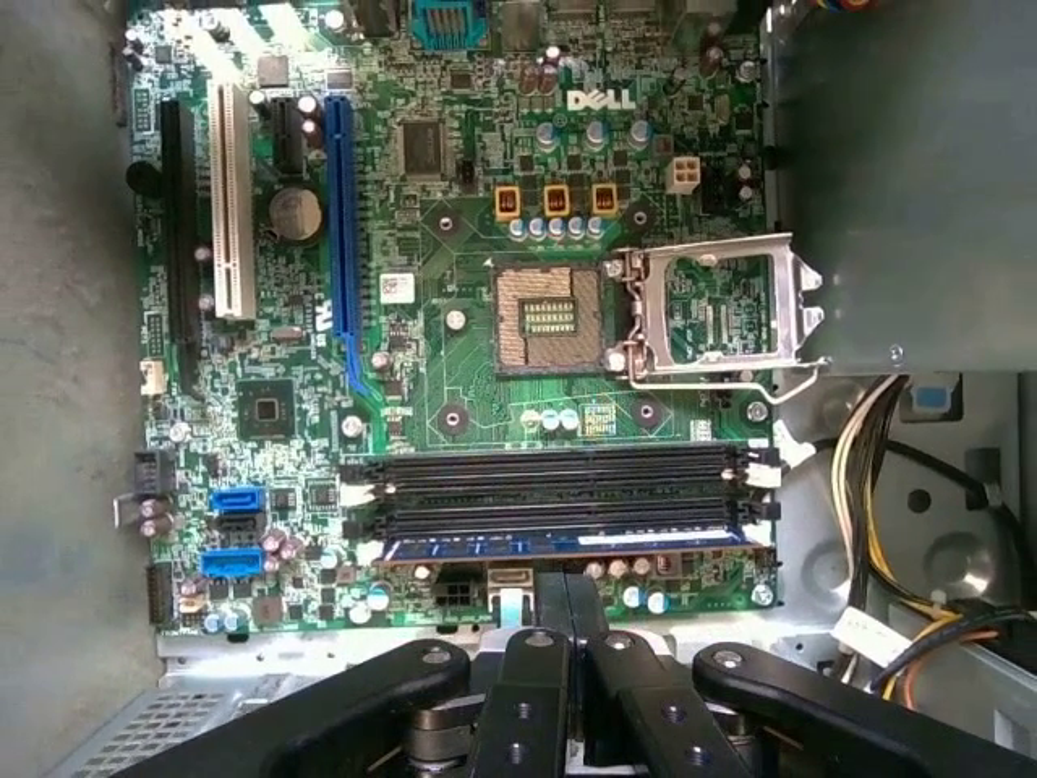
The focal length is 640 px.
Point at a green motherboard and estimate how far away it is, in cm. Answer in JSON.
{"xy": [456, 373], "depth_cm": 24.7}
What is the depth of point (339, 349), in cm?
24.6
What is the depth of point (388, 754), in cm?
10.1
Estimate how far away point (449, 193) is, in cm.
24.5
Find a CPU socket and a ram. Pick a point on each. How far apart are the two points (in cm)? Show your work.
CPU socket: at (551, 316), depth ≈ 24.6 cm
Ram: at (567, 547), depth ≈ 22.8 cm
Offset across the image ≈ 8.4 cm
Depth offset = 24.6 − 22.8 = 1.8 cm
Distance = √(offset across the image² + depth offset²) = √(8.4² + 1.8²) = 8.6 cm
